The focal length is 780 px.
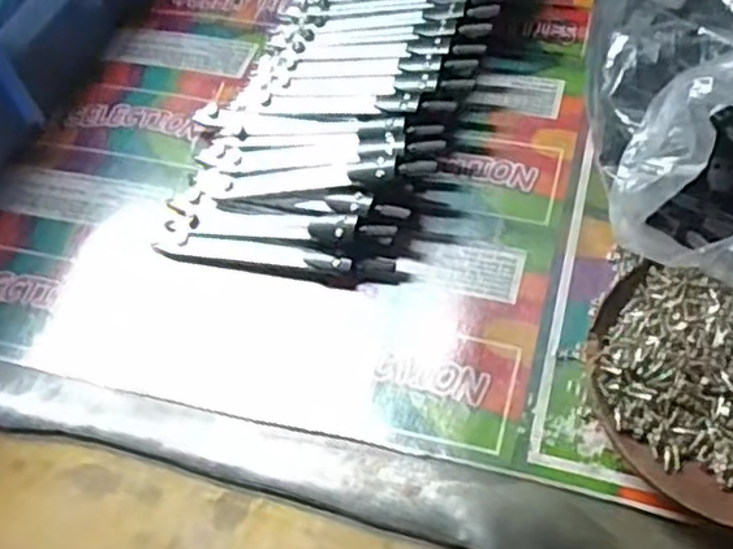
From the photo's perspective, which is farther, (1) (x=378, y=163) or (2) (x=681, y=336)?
(1) (x=378, y=163)

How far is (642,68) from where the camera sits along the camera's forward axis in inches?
13.06

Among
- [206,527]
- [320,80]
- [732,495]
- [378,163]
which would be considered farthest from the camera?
[320,80]

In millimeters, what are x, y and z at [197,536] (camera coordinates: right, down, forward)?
(-61, 95, 299)

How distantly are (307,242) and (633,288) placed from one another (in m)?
0.143

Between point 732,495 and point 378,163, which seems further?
point 378,163

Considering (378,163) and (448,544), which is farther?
(378,163)

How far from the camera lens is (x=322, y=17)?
43.2 cm

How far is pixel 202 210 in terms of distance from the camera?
1.252 feet

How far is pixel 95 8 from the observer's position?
1.479 feet

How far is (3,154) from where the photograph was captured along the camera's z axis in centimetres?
41.0

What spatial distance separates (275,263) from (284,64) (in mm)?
120

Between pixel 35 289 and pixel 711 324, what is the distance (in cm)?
29.7

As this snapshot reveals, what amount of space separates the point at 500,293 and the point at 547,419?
0.201 feet

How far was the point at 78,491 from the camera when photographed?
316mm

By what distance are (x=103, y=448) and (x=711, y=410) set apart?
23.4 centimetres

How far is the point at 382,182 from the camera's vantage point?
348mm

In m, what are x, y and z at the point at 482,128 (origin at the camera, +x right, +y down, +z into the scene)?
(0.060, -0.075, 0.393)

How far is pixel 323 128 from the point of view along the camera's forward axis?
1.240ft

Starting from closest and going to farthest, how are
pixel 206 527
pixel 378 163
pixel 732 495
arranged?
1. pixel 732 495
2. pixel 206 527
3. pixel 378 163

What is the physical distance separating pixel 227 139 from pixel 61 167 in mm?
96

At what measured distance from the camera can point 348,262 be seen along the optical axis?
1.139 ft

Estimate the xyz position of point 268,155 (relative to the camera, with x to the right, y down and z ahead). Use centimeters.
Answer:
(-4.7, -5.8, 37.9)
